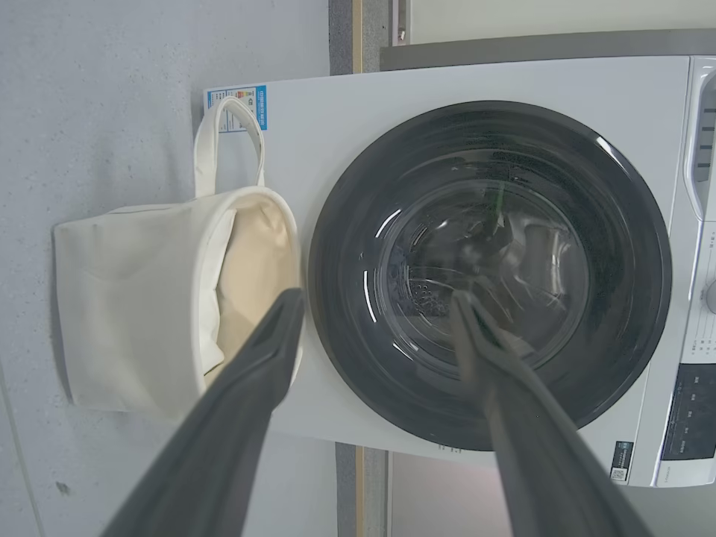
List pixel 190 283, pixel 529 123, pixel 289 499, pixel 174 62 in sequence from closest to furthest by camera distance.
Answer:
pixel 190 283 → pixel 529 123 → pixel 174 62 → pixel 289 499

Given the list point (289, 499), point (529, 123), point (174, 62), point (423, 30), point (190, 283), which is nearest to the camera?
point (190, 283)

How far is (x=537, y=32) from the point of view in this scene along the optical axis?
1.26 metres

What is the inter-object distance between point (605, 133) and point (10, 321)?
0.72 metres

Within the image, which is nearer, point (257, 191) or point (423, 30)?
point (257, 191)

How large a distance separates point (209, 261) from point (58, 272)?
177 mm

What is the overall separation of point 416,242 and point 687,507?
1.71 m

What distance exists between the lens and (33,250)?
0.42 meters

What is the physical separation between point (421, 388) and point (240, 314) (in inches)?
12.26

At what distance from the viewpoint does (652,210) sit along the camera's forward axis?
405mm

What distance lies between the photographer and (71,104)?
450mm

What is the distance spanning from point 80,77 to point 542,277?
25.85 inches

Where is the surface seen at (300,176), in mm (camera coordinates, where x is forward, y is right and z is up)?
(581, -91, 145)

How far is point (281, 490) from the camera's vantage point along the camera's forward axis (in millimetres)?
1005

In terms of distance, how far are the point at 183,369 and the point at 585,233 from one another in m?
0.50

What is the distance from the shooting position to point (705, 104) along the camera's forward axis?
39.2 centimetres

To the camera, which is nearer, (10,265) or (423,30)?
(10,265)

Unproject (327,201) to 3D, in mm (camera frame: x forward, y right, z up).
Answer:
(538, -45, 98)

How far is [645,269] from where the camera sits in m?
0.42

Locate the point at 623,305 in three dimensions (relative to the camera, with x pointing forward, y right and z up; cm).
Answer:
(43.7, 33.8, -4.8)

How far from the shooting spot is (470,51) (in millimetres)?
1354

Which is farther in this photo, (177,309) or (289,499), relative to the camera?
(289,499)

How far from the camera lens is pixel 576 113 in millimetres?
439
